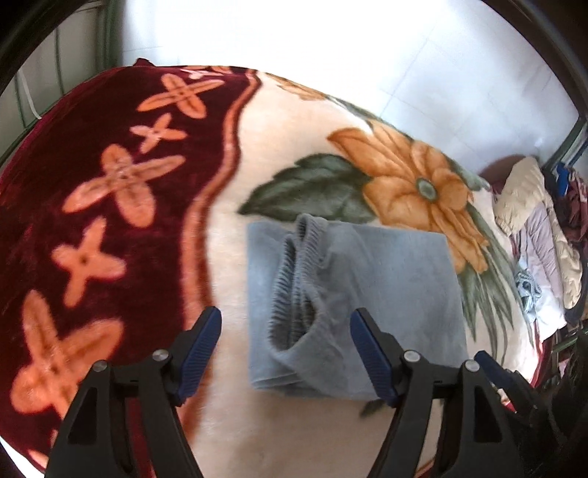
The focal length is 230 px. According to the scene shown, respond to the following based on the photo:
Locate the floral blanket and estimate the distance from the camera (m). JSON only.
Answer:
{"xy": [228, 423], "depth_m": 0.139}

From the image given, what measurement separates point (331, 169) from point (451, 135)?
0.674 m

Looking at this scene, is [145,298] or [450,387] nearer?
[450,387]

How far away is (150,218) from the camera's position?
21.4 cm

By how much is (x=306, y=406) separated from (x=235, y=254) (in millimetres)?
160

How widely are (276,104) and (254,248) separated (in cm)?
34.0

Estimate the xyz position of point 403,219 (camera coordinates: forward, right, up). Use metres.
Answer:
(0.363, 0.213, 0.058)

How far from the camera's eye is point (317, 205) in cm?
30.4

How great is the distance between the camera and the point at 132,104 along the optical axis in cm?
28.2

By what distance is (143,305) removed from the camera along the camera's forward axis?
171 mm

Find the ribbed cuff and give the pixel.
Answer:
(294, 279)

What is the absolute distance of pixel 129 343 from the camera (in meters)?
0.148

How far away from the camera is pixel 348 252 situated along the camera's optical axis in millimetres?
209

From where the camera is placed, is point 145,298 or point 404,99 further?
point 404,99

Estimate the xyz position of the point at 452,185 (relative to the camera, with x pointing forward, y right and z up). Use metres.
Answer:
(0.487, 0.471, 0.187)

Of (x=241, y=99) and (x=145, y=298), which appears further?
(x=241, y=99)

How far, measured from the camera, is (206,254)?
0.705 ft

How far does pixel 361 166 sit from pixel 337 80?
1.148 feet

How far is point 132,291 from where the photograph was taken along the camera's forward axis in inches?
6.83
